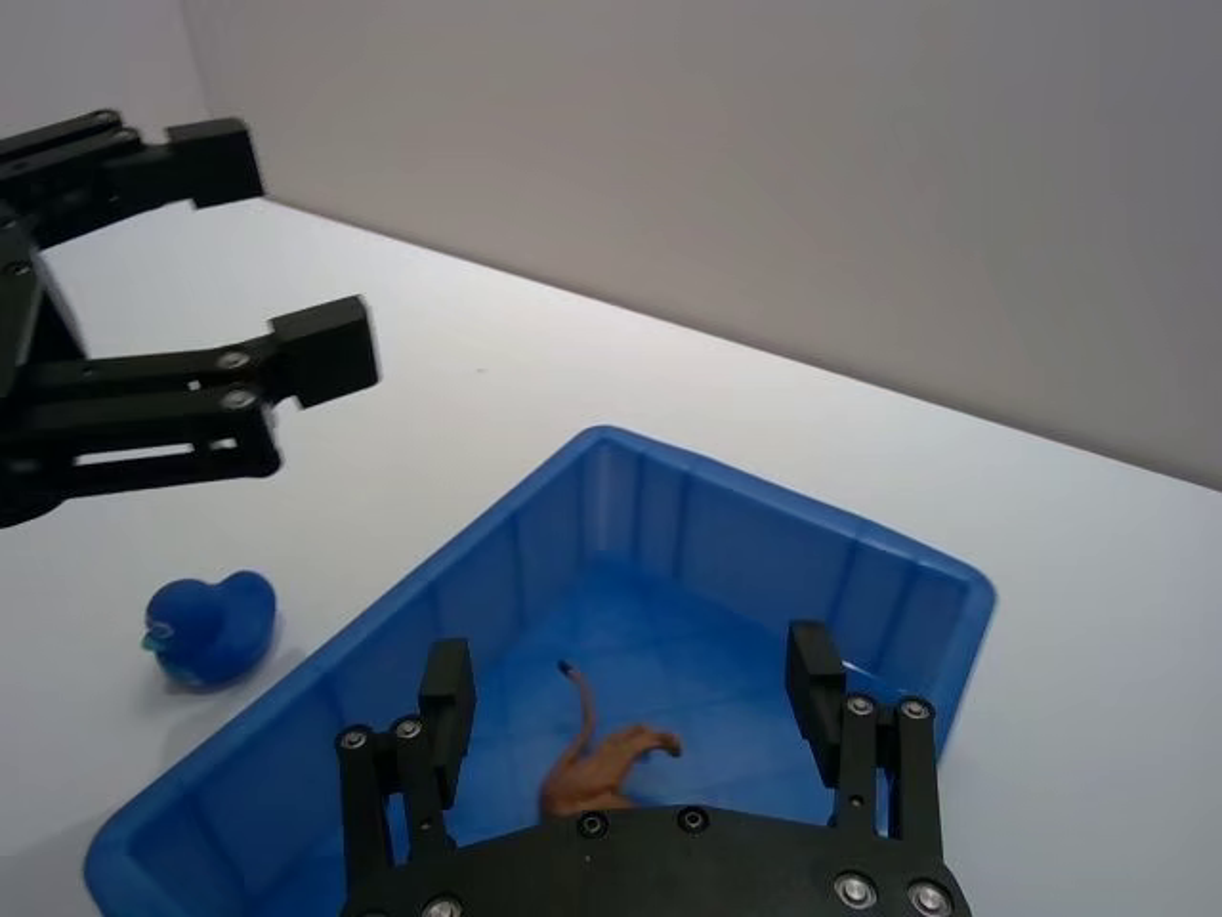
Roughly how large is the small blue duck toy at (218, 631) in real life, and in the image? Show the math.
Real size ~ 4.8 cm
Edges: (146, 631), (273, 631)
Apparent size = 273 - 146 = 127 px
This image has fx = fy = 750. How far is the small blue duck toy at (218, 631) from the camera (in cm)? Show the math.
Depth = focal length * real size / apparent size = 750 * 4.8 / 127 = 28.3 cm
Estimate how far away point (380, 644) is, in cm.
24.9
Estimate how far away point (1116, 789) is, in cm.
28.3
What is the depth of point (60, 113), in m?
0.66
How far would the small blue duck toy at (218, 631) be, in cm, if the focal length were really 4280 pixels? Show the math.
Depth = focal length * real size / apparent size = 4280 * 4.8 / 127 = 161.8 cm
